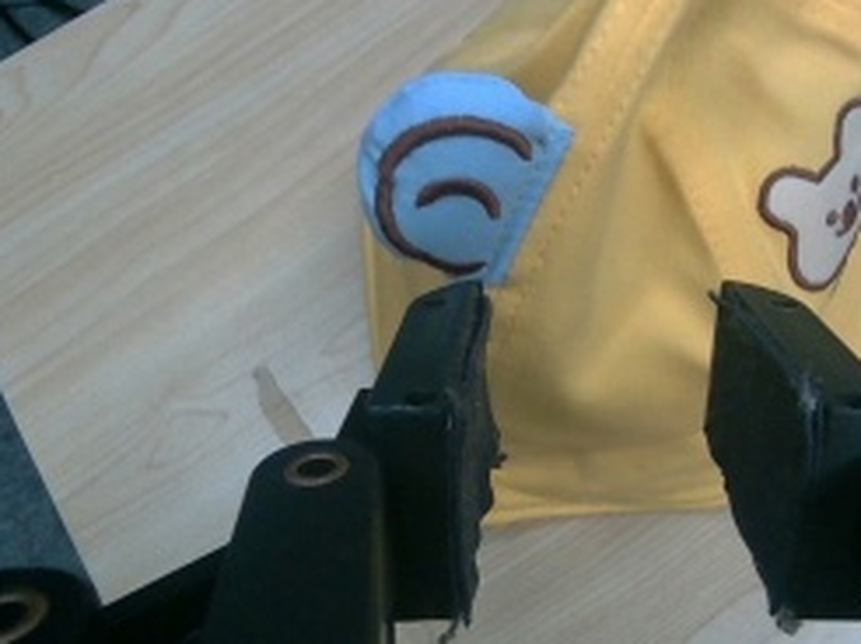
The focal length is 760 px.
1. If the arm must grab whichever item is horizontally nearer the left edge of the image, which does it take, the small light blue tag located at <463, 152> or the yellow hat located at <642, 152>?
The small light blue tag.
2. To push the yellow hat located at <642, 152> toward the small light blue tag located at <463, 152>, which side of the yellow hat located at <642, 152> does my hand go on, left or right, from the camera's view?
Right.
